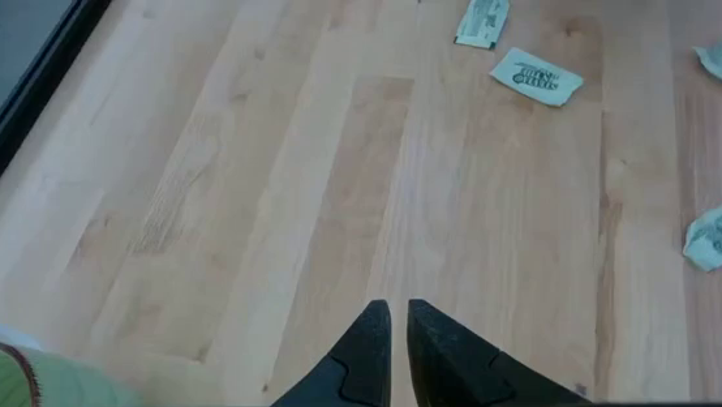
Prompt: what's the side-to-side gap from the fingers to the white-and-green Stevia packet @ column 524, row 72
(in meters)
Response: right 0.121

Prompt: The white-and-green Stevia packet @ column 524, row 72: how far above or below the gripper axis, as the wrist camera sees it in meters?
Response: up 0.066

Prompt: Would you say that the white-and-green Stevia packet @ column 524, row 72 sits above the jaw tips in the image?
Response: yes

